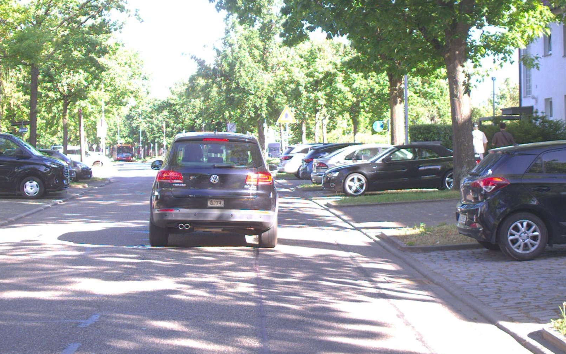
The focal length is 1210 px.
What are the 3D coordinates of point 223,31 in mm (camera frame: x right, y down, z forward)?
(-3925, -9519, 79504)

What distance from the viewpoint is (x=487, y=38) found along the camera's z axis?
30.7m

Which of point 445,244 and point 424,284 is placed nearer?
point 424,284

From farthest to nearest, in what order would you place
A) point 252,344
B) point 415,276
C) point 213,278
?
point 415,276
point 213,278
point 252,344

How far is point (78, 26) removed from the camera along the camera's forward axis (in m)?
44.5

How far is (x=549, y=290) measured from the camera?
12340mm

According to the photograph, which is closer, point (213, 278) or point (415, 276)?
point (213, 278)

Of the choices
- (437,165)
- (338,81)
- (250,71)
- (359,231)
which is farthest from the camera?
(250,71)

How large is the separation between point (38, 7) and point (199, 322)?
1121 inches

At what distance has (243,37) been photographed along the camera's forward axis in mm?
78683

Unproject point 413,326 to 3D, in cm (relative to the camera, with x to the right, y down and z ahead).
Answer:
(110, 125, 1021)

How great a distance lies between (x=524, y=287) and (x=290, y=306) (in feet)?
9.33

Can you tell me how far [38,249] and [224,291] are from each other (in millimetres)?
5885

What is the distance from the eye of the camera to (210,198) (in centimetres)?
1612

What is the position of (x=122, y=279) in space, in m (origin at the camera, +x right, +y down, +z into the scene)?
(-1.72, 1.09, 12.96)

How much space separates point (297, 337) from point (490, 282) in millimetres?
4428

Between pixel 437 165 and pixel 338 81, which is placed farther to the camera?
pixel 338 81

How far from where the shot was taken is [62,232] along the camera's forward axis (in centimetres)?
1999

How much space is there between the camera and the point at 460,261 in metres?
15.8

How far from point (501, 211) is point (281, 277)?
10.7 ft

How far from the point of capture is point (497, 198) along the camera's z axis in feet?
49.8

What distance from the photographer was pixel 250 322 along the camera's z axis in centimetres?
1016

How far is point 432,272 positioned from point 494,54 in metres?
17.4
